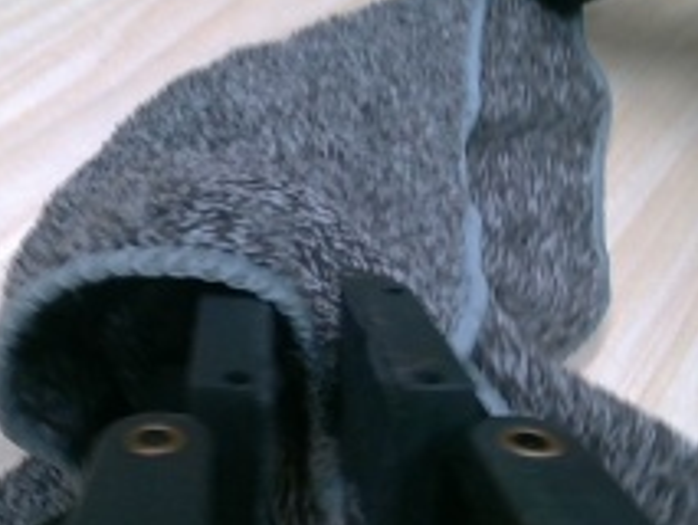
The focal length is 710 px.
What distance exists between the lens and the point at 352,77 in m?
0.208

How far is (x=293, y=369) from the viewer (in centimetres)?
10.5

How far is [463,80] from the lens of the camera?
227mm

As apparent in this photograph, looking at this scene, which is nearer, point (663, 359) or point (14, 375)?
point (14, 375)

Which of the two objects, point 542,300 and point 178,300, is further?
point 542,300

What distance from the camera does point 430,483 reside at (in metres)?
0.078

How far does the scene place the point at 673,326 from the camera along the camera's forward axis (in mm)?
219

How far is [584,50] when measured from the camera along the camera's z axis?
0.891 feet

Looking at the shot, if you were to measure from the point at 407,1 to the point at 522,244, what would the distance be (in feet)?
0.314

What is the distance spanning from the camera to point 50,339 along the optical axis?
0.373 ft

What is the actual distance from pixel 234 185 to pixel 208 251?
0.078ft

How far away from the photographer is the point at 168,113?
171mm

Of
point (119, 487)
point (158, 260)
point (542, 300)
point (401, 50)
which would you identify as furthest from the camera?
point (401, 50)

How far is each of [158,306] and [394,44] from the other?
0.442 feet

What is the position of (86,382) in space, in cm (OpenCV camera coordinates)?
(-4.7, 2.2, 12.2)

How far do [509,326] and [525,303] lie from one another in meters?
0.022

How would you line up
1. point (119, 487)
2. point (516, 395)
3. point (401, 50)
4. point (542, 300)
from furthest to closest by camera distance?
1. point (401, 50)
2. point (542, 300)
3. point (516, 395)
4. point (119, 487)

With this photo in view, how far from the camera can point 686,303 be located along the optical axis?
226 millimetres

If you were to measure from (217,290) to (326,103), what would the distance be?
10.3cm

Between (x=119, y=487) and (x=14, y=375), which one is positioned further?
(x=14, y=375)

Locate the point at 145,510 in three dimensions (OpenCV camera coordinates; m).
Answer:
(-0.017, 0.021, 0.058)

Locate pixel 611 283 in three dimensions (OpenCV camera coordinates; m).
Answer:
(0.075, 0.007, 0.222)

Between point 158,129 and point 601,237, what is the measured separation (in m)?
0.135
